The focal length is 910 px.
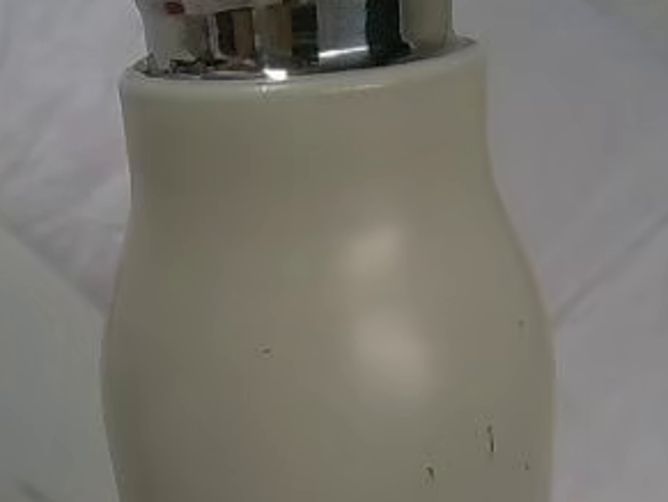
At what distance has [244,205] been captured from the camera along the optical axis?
113mm

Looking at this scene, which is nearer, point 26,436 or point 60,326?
point 26,436

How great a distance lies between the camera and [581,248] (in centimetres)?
51.1

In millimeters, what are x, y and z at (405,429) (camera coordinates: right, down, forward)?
(9, 23, 116)

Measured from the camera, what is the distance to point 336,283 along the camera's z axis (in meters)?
0.113

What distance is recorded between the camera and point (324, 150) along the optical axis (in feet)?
0.364

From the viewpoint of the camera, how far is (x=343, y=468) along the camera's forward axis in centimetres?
11.5

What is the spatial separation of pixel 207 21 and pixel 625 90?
1.415ft

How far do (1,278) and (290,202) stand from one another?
0.452m

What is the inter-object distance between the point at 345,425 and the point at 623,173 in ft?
1.394

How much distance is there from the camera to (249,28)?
112mm

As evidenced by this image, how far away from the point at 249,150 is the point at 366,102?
0.050 feet

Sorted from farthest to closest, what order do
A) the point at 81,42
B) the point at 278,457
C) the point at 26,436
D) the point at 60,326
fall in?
the point at 81,42
the point at 60,326
the point at 26,436
the point at 278,457

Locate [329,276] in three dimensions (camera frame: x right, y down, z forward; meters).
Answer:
(-0.001, 0.003, 0.113)

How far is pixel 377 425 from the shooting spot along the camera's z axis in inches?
4.52

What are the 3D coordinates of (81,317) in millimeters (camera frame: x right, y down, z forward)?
(-153, 41, 544)

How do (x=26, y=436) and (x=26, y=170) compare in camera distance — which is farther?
(x=26, y=170)

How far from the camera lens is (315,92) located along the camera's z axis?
0.360ft

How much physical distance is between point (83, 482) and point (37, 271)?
18.3cm

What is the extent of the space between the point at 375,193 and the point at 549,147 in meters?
0.420

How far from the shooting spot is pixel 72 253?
2.030 feet

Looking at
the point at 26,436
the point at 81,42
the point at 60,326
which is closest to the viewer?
the point at 26,436
